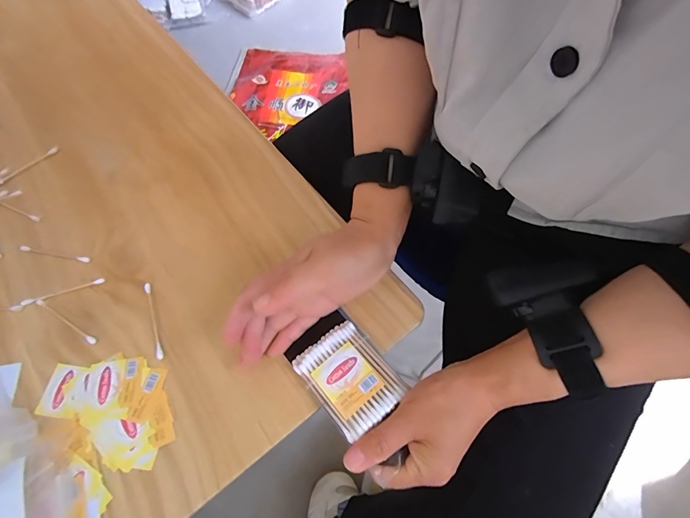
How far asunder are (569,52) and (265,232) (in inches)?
10.67

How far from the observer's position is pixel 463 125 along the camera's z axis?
0.679 feet

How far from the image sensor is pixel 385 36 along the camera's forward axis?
24.8 centimetres

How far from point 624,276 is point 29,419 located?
0.45 meters

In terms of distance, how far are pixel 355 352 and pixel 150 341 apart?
0.570 feet

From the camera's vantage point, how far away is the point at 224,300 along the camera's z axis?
0.32 meters

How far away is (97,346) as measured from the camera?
30.5 centimetres

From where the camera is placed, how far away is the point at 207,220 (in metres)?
0.36

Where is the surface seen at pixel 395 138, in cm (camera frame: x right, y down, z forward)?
(3.6, -8.7, 25.8)

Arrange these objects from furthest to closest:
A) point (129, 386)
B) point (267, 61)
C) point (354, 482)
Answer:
point (267, 61), point (354, 482), point (129, 386)

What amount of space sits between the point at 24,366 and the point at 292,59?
1242 mm

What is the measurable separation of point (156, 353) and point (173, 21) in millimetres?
1477

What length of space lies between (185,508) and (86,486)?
0.07 metres

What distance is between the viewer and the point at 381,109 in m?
0.26

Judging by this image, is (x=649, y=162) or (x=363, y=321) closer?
(x=649, y=162)

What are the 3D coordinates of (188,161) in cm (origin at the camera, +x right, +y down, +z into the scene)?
(-17.3, -10.8, 39.6)

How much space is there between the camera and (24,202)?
37.3cm

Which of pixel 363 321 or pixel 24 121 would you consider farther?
pixel 24 121

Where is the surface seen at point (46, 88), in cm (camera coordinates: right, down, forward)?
(-38.9, -22.2, 46.8)

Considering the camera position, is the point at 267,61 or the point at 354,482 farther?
the point at 267,61

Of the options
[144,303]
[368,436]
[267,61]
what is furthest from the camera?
[267,61]

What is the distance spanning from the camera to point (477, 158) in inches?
8.25

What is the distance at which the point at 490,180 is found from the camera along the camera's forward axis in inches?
8.47
